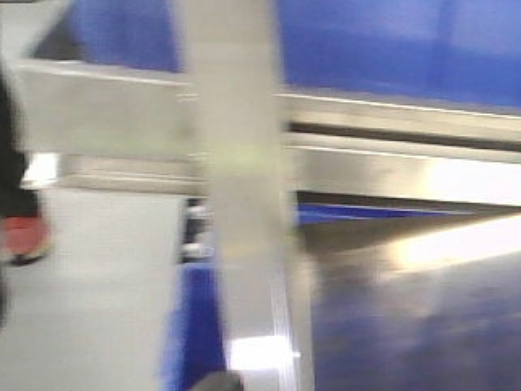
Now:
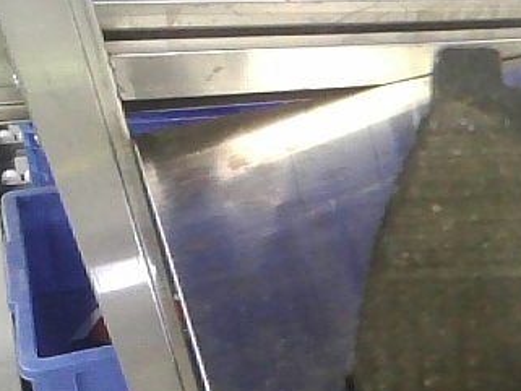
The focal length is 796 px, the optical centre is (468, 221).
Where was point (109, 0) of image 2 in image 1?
[298, 94]
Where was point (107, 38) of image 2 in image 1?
[291, 129]
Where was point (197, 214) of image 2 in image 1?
[341, 314]
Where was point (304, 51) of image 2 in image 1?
[476, 164]
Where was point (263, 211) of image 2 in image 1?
[408, 321]
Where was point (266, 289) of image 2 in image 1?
out of view
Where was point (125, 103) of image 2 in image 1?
[298, 193]
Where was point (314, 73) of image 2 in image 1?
[482, 188]
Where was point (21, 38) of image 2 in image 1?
[214, 119]
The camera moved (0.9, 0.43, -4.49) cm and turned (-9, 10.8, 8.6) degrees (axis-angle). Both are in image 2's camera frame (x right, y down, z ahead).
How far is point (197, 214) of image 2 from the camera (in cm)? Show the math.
In image 1: (341, 314)
Lens distortion: small
Without the rotation = (341, 314) rotated by (9, -10.8, -8.6) degrees = (189, 220)
Shift in x = 189 - 197 = -8 px, too small to triangulate
Estimated depth ≈ 57.4 cm
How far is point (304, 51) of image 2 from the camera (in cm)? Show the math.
In image 1: (476, 164)
Lens distortion: small
Without the rotation = (476, 164) rotated by (9, -10.8, -8.6) degrees = (304, 45)
Shift in y = 45 - 51 = -6 px, too small to triangulate
Estimated depth ≈ 69.5 cm
